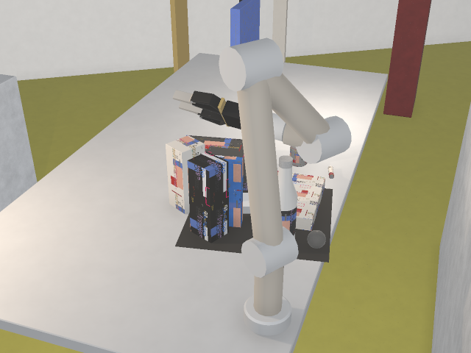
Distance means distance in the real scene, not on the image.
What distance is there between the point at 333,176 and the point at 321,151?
0.609 meters

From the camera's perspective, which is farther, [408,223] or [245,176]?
[408,223]

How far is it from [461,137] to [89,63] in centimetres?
276.8

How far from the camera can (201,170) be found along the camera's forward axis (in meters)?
1.312

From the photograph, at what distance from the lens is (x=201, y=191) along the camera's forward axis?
4.401 ft

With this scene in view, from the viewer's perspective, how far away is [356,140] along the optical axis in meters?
1.864

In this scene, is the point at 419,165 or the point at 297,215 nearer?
the point at 297,215

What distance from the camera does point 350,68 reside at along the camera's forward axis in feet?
15.517

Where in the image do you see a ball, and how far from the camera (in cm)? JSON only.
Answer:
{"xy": [316, 239], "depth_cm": 134.9}

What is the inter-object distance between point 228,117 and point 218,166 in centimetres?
20.7

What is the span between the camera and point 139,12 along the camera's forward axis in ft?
14.670

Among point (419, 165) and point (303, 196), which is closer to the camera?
point (303, 196)

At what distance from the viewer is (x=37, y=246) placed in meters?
1.382

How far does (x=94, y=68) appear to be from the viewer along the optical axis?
4.597 meters

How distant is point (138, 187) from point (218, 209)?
0.337 m

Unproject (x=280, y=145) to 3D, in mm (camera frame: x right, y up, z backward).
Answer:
(141, 97, -1833)

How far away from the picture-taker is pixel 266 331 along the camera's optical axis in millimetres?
1125

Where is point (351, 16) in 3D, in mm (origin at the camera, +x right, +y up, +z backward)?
(971, 1341, -4929)
